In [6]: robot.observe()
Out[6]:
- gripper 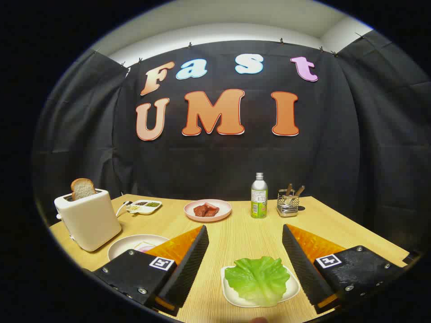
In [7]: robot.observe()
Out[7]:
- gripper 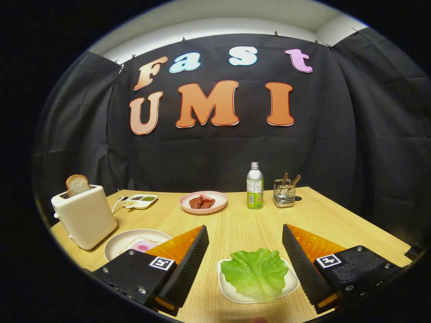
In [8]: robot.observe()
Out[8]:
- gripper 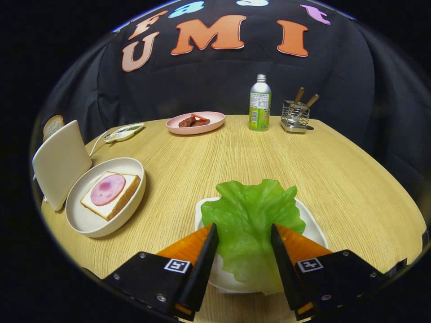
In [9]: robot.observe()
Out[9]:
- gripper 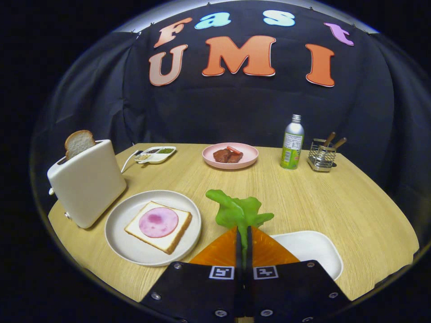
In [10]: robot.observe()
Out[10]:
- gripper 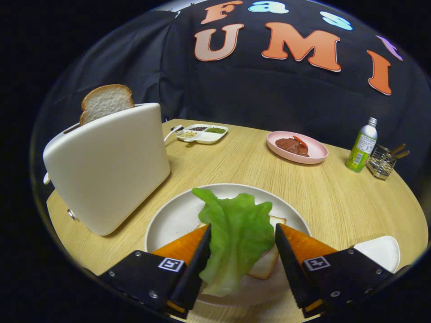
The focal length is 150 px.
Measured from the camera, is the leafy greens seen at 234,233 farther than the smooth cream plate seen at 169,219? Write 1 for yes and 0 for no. 0
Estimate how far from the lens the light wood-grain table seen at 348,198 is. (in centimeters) 21 cm
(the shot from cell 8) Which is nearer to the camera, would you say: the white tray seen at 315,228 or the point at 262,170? the white tray seen at 315,228
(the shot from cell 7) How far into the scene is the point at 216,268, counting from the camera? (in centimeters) 23 cm
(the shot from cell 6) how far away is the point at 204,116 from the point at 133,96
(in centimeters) 78 cm
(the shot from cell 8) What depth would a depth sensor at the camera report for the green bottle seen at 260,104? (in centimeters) 37 cm
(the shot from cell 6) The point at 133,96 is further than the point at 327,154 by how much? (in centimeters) 37 cm
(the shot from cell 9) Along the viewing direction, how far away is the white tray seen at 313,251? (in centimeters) 15 cm
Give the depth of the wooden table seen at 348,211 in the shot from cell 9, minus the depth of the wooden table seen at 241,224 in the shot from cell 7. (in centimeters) -20 cm
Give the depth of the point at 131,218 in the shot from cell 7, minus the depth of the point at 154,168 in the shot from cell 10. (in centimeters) 22 cm
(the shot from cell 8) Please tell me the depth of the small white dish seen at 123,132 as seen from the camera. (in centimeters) 53 cm
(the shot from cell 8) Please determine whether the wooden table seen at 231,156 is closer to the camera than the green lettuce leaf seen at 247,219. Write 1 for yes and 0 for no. 0
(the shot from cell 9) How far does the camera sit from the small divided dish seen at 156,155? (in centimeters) 59 cm
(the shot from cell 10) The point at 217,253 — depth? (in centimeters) 11 cm
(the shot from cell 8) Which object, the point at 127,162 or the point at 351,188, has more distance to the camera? the point at 127,162
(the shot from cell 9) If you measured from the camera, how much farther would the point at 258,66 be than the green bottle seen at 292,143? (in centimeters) 15 cm
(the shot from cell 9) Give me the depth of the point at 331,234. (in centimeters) 17 cm
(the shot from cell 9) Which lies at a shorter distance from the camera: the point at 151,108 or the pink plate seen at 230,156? the pink plate seen at 230,156
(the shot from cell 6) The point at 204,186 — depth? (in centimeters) 87 cm
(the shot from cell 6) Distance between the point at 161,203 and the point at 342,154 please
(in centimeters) 103 cm
